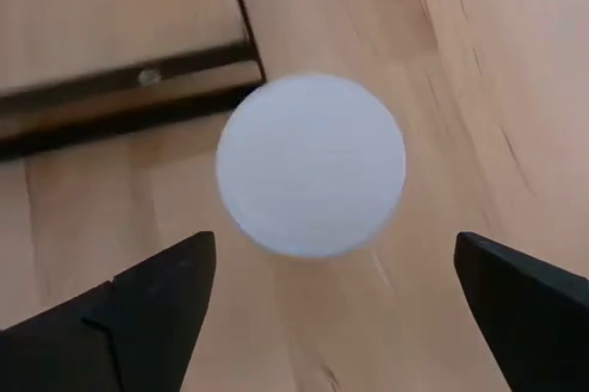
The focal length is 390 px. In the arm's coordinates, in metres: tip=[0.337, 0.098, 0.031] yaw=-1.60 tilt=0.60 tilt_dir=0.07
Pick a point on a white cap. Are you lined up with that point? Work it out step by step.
White cap: pixel (310, 154)
Spot straight below the gripper: (341, 245)
Offset right in the image ~ -0.008 m
Offset up in the image ~ 0.018 m
Image right, in the arm's axes = (cos(yaw), sin(yaw)) = (cos(-1.60), sin(-1.60)) = (-0.029, -1.000)
Image up, in the arm's axes = (-sin(yaw), cos(yaw)) = (1.000, -0.029)
Move = offset right * image right + offset up * image up = -0.008 * (-0.029, -1.000) + 0.018 * (1.000, -0.029) = (0.018, 0.007) m
Target = tip + move = (0.337, 0.098) + (0.018, 0.007) = (0.355, 0.105) m
Length of the move = sqrt(0.018**2 + 0.007**2) = 0.019 m
Lined up (within 0.02 m)? 0.019 < 0.02, so yes
